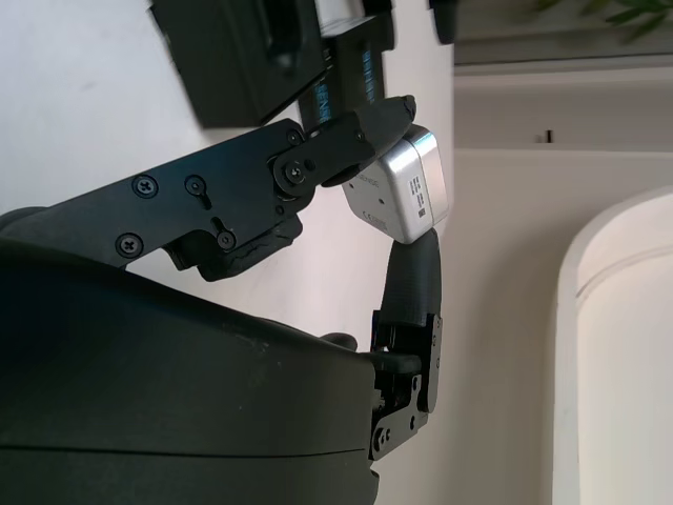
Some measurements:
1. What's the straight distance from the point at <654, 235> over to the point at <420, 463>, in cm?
66.6 cm
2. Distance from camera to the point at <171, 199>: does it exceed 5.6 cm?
yes
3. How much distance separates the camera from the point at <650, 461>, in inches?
22.3 in
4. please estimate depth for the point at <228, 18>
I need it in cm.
17.8 cm
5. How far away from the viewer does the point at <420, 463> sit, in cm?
59.6 cm
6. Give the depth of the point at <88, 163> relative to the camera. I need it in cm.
17.3 cm
